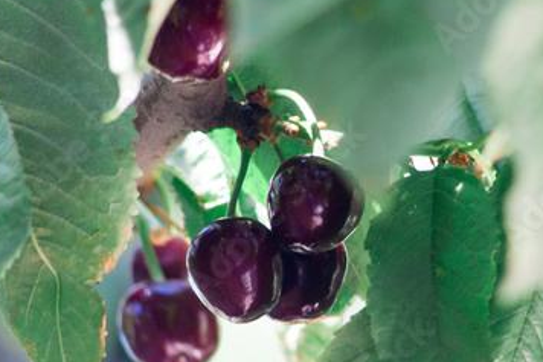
<question>I want to know how far the green leaf at pixel 436,298 is from the dark purple cherry at pixel 194,32.</question>
<answer>approx. 8.3cm</answer>
<question>Okay, the dark purple cherry at pixel 194,32 versus the cherry stem at pixel 238,182: which one's closer to the camera?</question>
<answer>the dark purple cherry</answer>
<question>depth of the green leaf at pixel 436,298</question>
<answer>approx. 29.0cm</answer>
